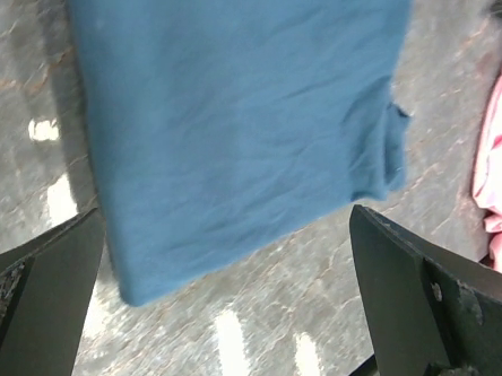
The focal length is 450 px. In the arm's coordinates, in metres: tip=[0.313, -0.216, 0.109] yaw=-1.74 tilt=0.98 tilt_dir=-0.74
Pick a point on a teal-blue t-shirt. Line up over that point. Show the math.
Teal-blue t-shirt: pixel (235, 61)
Spot straight below the gripper: (127, 192)
Offset right in the picture ≈ 0.057 m
Offset up in the picture ≈ 0.063 m
Picture right, in the arm's axes = (cos(yaw), sin(yaw)) = (cos(-1.74), sin(-1.74)) = (-0.168, -0.986)
Picture up, in the arm's axes = (-sin(yaw), cos(yaw)) = (0.986, -0.168)
Move = offset right * picture right + offset up * picture up = 0.057 * (-0.168, -0.986) + 0.063 * (0.986, -0.168) = (0.053, -0.067) m
Goal = tip + move = (0.313, -0.216) + (0.053, -0.067) = (0.366, -0.283) m
Distance to move = sqrt(0.053^2 + (-0.067)^2) = 0.085 m
Lined up before moving (within 0.02 m)? 0.085 >= 0.02, so no
